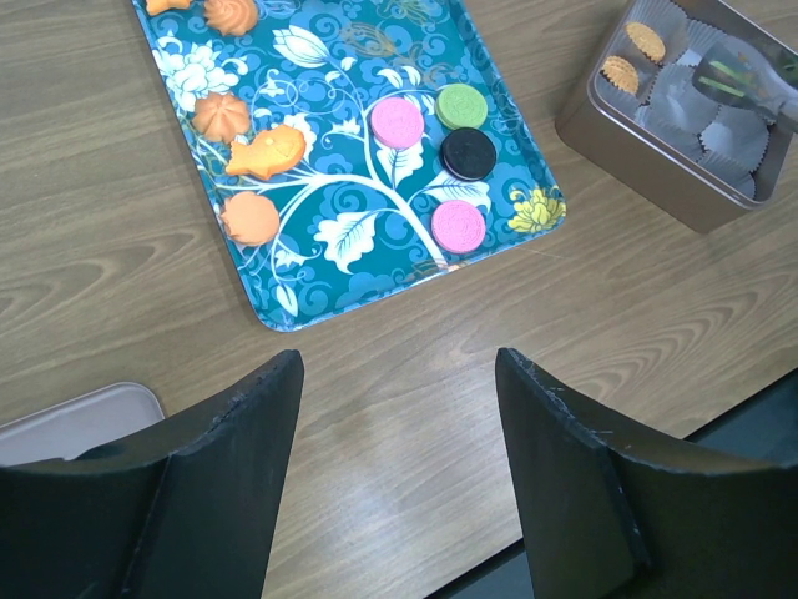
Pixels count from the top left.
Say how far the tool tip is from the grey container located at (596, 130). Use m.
0.353 m
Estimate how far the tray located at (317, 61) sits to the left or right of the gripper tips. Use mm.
left: 68 mm
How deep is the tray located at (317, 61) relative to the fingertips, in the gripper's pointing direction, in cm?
32.7 cm
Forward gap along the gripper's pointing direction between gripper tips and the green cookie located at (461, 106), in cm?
30.9 cm
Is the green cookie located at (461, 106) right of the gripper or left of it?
right
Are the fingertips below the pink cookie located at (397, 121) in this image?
yes
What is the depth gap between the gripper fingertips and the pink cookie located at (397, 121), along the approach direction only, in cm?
28.7 cm
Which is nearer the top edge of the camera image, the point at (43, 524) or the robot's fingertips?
the robot's fingertips
